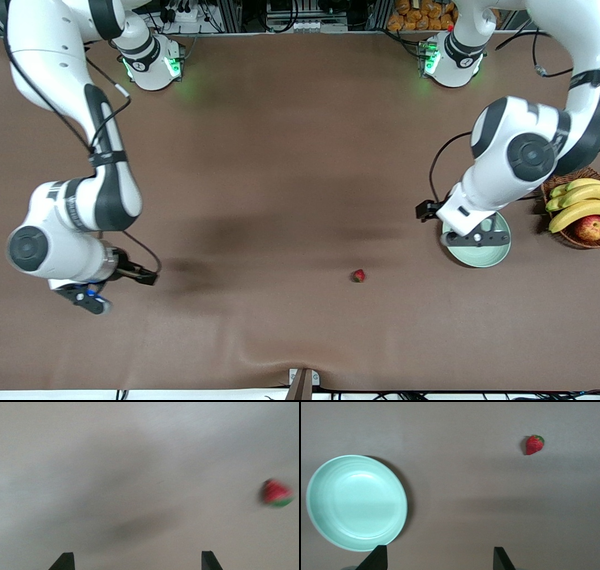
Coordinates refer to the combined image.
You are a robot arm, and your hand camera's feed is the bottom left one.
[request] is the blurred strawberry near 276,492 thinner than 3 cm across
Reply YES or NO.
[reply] NO
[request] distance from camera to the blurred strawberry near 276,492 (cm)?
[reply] approx. 29.2 cm
